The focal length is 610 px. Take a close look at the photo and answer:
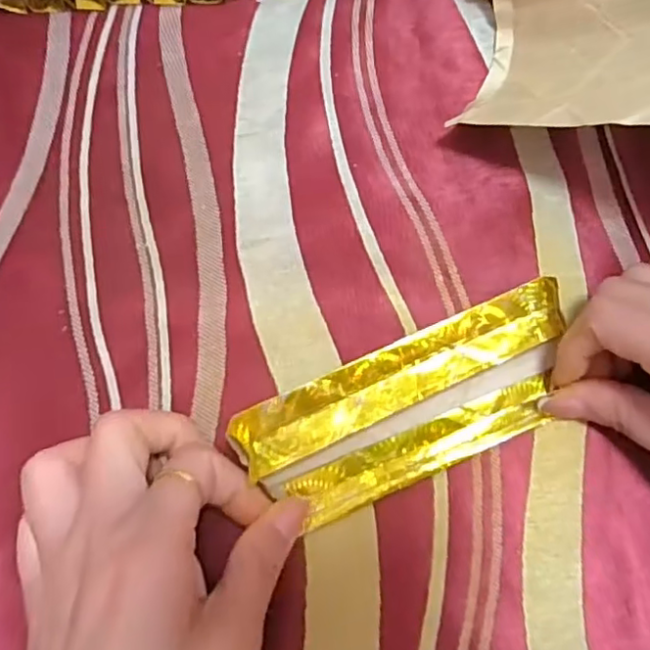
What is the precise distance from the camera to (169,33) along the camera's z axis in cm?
31.3

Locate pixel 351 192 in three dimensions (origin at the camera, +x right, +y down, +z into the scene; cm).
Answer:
(1.3, -6.3, 27.6)

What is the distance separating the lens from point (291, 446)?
9.58 inches

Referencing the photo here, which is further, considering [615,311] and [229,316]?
[229,316]

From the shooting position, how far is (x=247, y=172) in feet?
0.94

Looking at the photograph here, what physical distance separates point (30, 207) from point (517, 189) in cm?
22.6

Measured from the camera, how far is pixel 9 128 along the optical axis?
30.5 centimetres

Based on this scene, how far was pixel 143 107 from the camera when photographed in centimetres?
30.3

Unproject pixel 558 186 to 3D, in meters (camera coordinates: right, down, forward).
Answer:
(0.109, -0.065, 0.267)

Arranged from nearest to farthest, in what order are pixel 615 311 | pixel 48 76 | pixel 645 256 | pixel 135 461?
pixel 615 311 < pixel 135 461 < pixel 645 256 < pixel 48 76

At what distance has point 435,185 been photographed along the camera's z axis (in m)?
0.27

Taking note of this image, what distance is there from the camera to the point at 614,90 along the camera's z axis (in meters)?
0.23

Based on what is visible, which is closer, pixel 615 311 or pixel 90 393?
pixel 615 311

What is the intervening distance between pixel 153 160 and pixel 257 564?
0.601 feet

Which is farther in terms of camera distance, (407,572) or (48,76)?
(48,76)

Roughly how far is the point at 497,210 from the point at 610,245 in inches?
2.09

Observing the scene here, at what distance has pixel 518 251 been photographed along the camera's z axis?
26.5 cm

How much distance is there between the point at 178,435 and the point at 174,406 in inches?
0.88

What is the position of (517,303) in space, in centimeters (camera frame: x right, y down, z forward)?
(7.9, -1.0, 24.5)

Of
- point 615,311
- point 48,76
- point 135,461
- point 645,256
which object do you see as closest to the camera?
point 615,311

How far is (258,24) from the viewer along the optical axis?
0.31 metres

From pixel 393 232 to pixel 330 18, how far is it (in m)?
0.13

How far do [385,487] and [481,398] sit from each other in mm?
50
